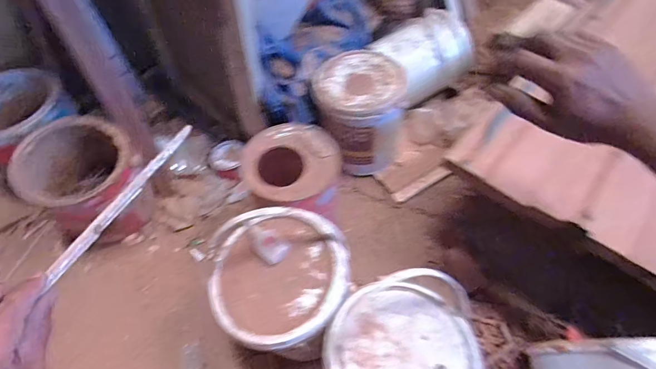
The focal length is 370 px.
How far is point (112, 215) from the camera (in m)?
0.317
